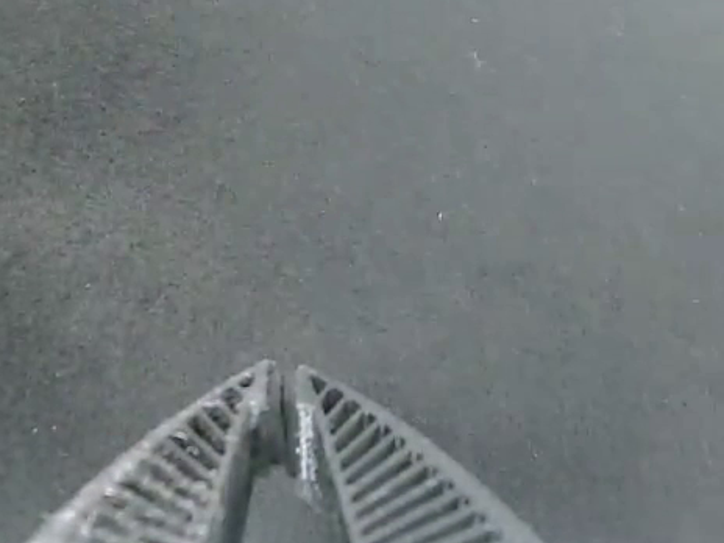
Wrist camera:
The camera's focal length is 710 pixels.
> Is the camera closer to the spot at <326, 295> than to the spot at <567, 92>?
yep
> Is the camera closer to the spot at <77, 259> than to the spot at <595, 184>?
yep
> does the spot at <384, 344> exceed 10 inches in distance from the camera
nope
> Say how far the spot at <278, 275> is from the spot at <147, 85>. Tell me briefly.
Estimated: 3.1 inches.
